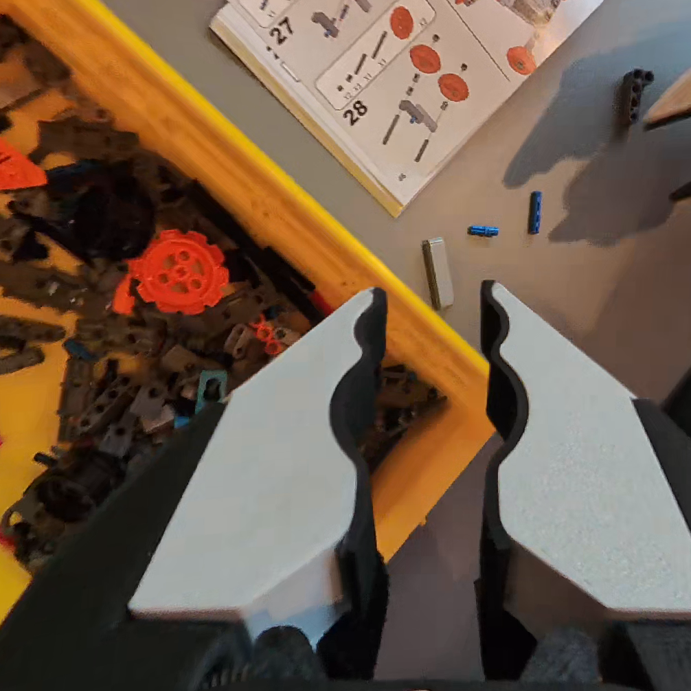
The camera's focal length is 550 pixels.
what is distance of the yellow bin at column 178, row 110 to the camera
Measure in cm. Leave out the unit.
19.8
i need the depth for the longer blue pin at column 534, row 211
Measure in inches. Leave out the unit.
12.0
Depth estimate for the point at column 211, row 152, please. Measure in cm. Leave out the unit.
21.0
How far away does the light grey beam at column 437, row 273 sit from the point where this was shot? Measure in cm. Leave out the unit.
29.8
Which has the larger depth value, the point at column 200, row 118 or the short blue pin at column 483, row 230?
short blue pin at column 483, row 230
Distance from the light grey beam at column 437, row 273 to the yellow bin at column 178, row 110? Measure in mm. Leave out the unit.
152
